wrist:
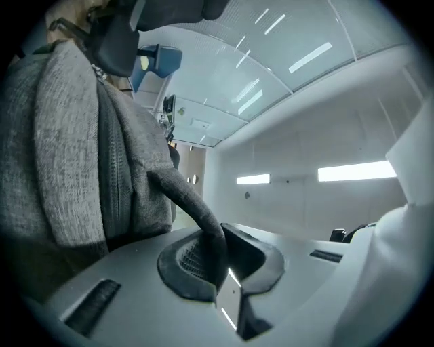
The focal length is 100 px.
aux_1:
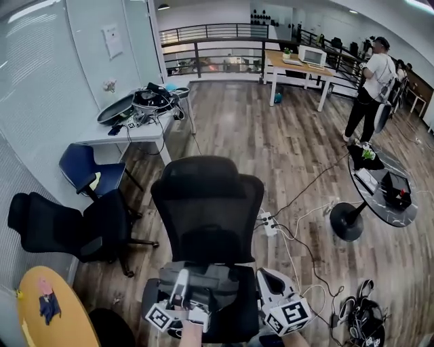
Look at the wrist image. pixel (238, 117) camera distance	6 ft.
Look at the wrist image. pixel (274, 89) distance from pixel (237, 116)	3 ft.
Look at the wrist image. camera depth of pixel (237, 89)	4 ft.
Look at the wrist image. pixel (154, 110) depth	3 ft.
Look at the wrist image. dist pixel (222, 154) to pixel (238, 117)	7 ft.
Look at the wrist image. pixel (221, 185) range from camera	13 ft.
